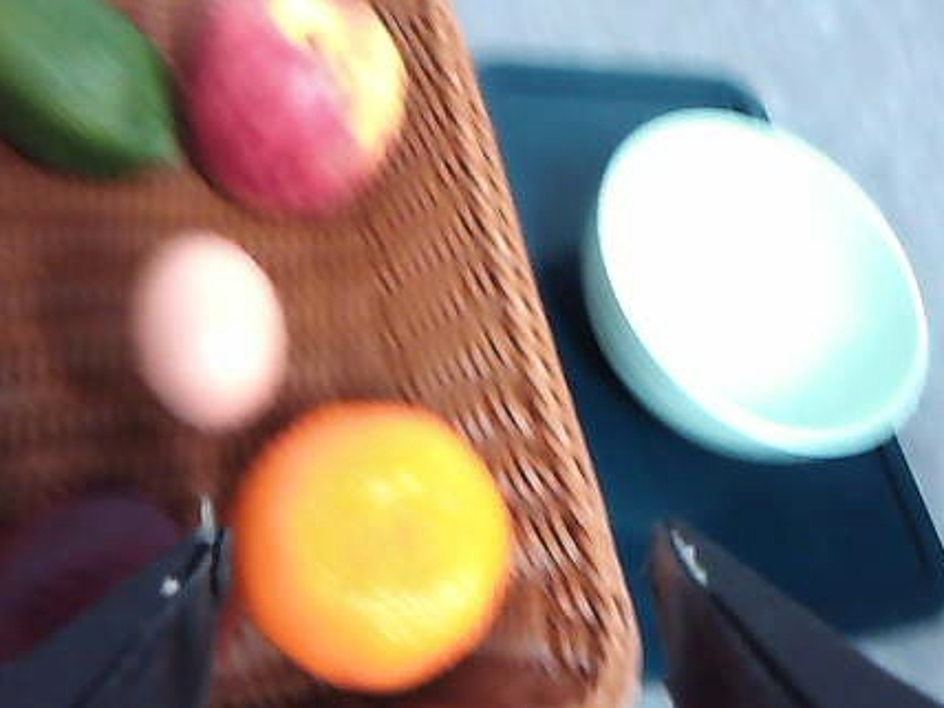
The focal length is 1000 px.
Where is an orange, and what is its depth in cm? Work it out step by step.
Pixel: (373, 537)
Opposite edges: (270, 443), (473, 646)
Size in the image = √((473 − 270)² + (646 − 443)²) = 287 px
Physical size ≈ 7.9 cm
Depth = focal length × physical size ÷ size in the image = 1000 × 7.9 ÷ 287 = 27.5 cm
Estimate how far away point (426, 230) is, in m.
0.352
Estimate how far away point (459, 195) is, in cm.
34.5
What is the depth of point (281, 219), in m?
0.363
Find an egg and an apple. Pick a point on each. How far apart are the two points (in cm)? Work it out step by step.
Egg: pixel (208, 316), depth ≈ 29.8 cm
Apple: pixel (296, 73), depth ≈ 30.9 cm
Offset across the image ≈ 7.9 cm
Depth offset = 30.9 − 29.8 = 1.1 cm
Straight-line distance = √(offset across the image² + depth offset²) = √(7.9² + 1.1²) = 8.0 cm
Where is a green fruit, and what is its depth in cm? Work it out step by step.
Pixel: (36, 56)
Opposite edges: (9, 140), (107, 2)
Size in the image = √((107 − 9)² + (140 − 2)²) = 169 px
Physical size ≈ 5.4 cm
Depth = focal length × physical size ÷ size in the image = 1000 × 5.4 ÷ 169 = 32.0 cm
